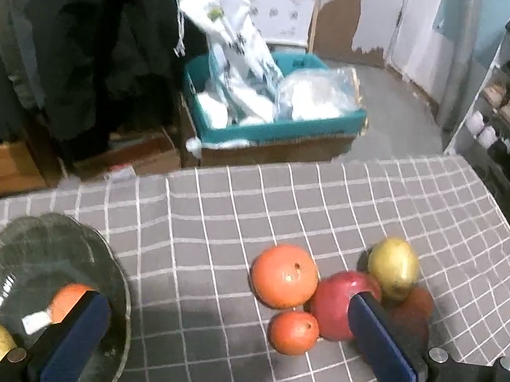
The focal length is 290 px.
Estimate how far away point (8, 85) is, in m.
0.421
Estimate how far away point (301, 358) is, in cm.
25.9
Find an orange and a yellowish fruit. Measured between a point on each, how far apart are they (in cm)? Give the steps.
Orange: pixel (285, 273), depth ≈ 26.1 cm
Yellowish fruit: pixel (393, 262), depth ≈ 27.1 cm
Difference across the image ≈ 12.4 cm
Depth difference = 27.1 − 26.1 = 1.0 cm
Distance = √(difference across the image² + depth difference²) = √(12.4² + 1.0²) = 12.4 cm
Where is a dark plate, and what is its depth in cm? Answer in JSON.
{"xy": [17, 270], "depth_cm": 29.1}
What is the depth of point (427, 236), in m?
0.360
